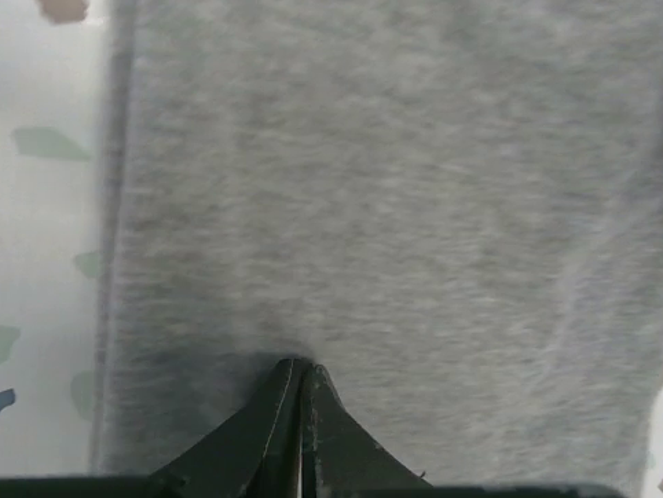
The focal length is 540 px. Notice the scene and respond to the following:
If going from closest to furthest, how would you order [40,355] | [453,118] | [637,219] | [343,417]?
[343,417], [40,355], [453,118], [637,219]

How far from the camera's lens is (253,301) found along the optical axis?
5.95 inches

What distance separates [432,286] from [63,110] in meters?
0.11

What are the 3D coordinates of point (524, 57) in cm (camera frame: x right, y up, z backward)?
(5.7, 5.7, -16.2)

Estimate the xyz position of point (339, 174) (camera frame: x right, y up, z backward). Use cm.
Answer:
(0.2, 2.1, -15.3)

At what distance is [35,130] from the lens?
0.11 metres

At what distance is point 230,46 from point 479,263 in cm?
9.8

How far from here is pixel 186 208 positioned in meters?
0.14

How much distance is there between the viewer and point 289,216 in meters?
0.15

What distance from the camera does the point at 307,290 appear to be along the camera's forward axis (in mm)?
156

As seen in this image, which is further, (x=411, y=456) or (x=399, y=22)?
(x=411, y=456)

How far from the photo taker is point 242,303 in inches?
5.90

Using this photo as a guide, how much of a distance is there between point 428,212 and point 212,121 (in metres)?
0.07

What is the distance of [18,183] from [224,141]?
0.155 ft

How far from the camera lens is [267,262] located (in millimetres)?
152

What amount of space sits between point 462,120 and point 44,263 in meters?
0.12

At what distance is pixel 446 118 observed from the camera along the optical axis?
0.16 metres

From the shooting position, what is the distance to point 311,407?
0.10 meters

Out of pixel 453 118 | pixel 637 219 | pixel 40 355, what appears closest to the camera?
pixel 40 355

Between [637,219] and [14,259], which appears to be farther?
[637,219]

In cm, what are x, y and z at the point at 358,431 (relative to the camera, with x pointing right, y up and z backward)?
(0.5, -3.2, -9.3)

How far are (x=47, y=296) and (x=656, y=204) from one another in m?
0.20
